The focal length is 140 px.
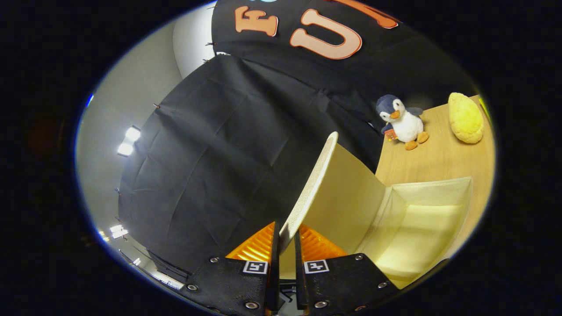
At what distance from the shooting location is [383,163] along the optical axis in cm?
49.2

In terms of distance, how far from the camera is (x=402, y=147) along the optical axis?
415 mm

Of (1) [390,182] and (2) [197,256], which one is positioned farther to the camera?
(2) [197,256]

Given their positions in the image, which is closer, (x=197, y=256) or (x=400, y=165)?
(x=400, y=165)

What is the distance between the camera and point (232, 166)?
72.0 centimetres

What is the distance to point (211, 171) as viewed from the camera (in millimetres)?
691

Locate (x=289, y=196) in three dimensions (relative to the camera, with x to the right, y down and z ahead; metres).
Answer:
(0.021, 0.210, 0.779)

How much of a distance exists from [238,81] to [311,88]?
1.512 ft

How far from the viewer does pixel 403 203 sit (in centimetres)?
23.0

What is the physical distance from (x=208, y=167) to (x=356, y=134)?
0.911m

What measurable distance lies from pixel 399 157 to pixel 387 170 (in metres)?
0.074

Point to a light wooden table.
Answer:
[434, 158]

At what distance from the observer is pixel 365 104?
0.695 metres

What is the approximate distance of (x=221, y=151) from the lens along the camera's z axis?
0.710 metres

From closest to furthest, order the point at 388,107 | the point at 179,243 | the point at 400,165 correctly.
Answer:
the point at 388,107 < the point at 400,165 < the point at 179,243

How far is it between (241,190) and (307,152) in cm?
43.5

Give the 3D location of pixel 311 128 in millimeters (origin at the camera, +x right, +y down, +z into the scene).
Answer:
(156, -243, 828)

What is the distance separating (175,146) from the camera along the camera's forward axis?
646mm

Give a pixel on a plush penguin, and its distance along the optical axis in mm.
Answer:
(401, 118), 327 mm

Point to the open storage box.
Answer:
[443,186]

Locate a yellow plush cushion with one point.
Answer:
(465, 117)
